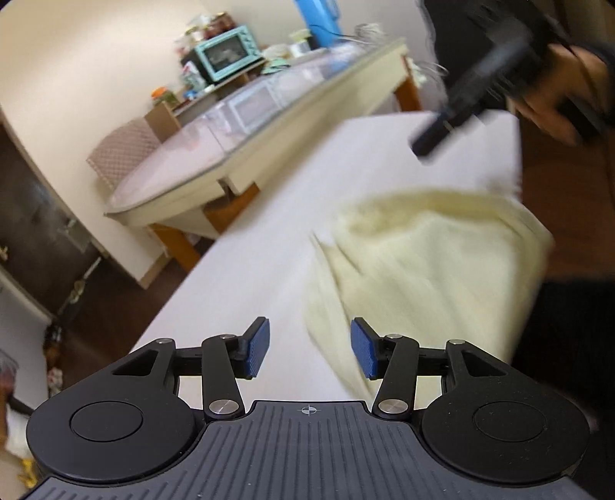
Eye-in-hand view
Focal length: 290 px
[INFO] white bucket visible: No.
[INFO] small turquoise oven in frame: Yes.
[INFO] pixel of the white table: (277,231)
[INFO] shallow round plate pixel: Not in frame.
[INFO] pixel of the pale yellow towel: (431,269)
